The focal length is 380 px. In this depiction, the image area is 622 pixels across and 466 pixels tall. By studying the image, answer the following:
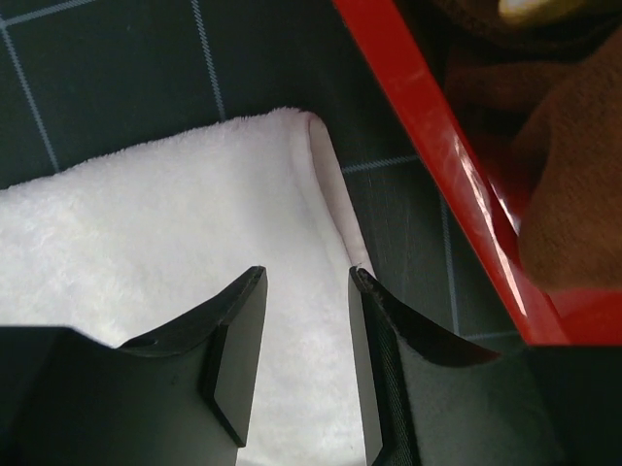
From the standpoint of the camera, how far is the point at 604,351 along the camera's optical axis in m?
0.03

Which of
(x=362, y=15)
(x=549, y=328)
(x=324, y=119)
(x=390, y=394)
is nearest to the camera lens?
(x=390, y=394)

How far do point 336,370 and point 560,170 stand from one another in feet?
0.55

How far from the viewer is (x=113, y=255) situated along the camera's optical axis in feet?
0.69

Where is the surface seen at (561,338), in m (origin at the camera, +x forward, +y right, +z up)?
(0.130, 0.086, -0.036)

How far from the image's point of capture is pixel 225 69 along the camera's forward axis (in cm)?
18.9

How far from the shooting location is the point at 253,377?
0.12m

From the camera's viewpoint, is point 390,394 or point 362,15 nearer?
point 390,394

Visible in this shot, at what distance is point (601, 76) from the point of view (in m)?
0.08

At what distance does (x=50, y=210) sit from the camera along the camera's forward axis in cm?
20.8

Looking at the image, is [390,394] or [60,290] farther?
[60,290]

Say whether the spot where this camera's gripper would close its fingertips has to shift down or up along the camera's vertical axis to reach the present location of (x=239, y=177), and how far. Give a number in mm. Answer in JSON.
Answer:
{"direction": "up", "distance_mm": 46}

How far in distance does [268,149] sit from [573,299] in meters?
0.18

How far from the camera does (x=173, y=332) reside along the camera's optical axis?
81mm

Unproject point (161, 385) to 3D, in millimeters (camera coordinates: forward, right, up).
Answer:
(52, -21, -21)

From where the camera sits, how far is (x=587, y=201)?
0.09 m

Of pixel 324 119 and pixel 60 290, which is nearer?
pixel 324 119

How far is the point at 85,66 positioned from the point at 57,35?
0.063 ft

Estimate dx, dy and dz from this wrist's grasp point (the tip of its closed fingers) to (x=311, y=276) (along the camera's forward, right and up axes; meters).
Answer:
(0.057, 0.002, -0.006)

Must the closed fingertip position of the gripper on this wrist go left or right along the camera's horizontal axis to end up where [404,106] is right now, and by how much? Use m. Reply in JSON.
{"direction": "right", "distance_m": 0.030}

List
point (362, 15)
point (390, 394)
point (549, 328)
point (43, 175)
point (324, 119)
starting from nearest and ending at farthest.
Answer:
1. point (390, 394)
2. point (362, 15)
3. point (549, 328)
4. point (324, 119)
5. point (43, 175)

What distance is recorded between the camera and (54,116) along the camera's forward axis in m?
0.21

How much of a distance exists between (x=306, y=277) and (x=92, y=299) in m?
0.13

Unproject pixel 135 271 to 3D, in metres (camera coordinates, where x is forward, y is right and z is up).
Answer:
(0.213, -0.100, -0.022)

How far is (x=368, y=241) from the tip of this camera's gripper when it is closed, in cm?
6.8

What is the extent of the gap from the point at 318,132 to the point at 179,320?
0.12 meters

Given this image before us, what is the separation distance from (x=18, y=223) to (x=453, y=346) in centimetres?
23.9
